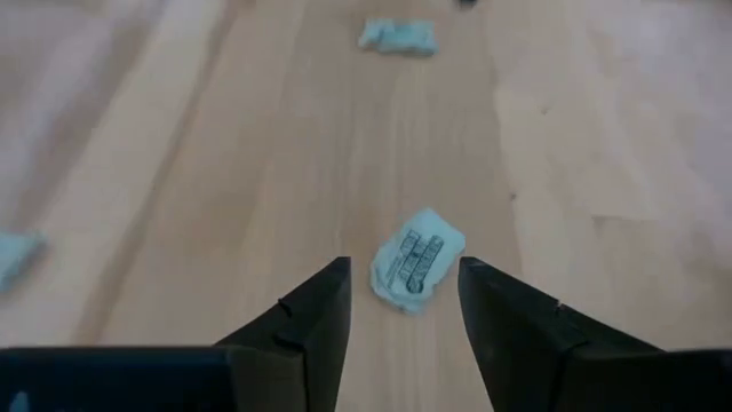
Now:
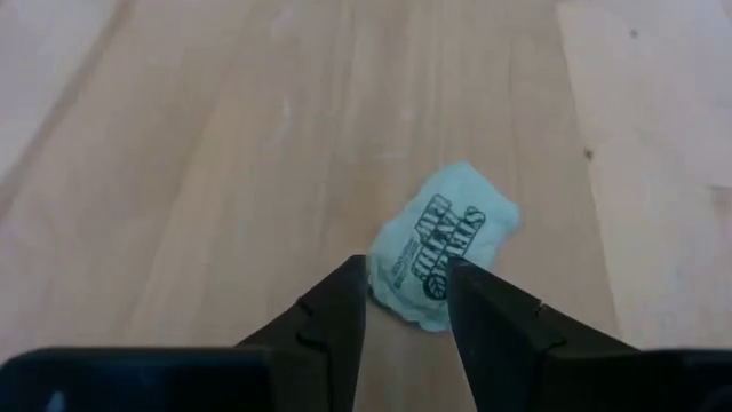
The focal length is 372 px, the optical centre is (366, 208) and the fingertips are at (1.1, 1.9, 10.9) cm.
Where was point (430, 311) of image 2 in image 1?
[410, 301]
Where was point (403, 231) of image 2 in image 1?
[391, 252]
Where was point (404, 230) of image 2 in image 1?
[392, 251]
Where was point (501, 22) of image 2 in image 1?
[455, 104]
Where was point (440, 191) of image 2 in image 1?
[414, 226]
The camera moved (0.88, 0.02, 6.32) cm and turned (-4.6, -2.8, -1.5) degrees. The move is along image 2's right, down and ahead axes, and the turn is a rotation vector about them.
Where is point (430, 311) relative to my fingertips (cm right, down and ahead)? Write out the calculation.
In image 1: (410, 301)
Lens distortion: small
Corrected for the turn = (410, 301) rotated by (4.6, 2.8, 1.5) degrees = (426, 272)
Shift in y = 272 - 311 = -39 px
Pixels from centre = 272 - 208 = 64 px
Depth = (focal length * move down - pixels from centre * move ahead) / shift = (372 * 0.02 - 64 * 6.32) / (-39) = (7.44 - 404.48) / (-39) = -397.04 / (-39) = 10.2 cm
Right of the camera = (x - centre x) * depth / focal length = (430 - 366) * 10.2 / 372 = 1.8 cm
Down from the camera = (y - centre y) * depth / focal length = (311 - 208) * 10.2 / 372 = 2.8 cm
From the fingertips = (right, down, depth) - fingertips = (1.8, 2.8, 10.2) - (1.1, 1.9, 10.9) = (0.7, 0.9, -0.7) cm
Between the fingers? yes
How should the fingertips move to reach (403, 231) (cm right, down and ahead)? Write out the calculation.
In image 1: (391, 252)
Lens distortion: small
Corrected for the turn = (391, 252) rotated by (4.6, 2.8, 1.5) degrees = (408, 223)
Shift in y = 223 - 231 = -8 px, too small to triangulate
Estimated depth: about 11.4 cm
Right of the camera = (x - centre x) * depth / focal length = (403 - 366) * 11.4 / 372 = 1.1 cm
Down from the camera = (y - centre y) * depth / focal length = (231 - 208) * 11.4 / 372 = 0.7 cm
From the fingertips = (right, down, depth) - fingertips = (1.1, 0.7, 11.4) - (1.1, 1.9, 10.9) = (0.0, -1.2, 0.5) cm
Between the fingers? maybe
